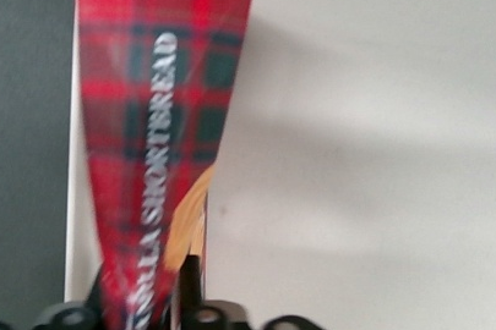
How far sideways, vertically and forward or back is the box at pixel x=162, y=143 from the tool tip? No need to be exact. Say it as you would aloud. right: one centimetre; up: six centimetres; back: five centimetres
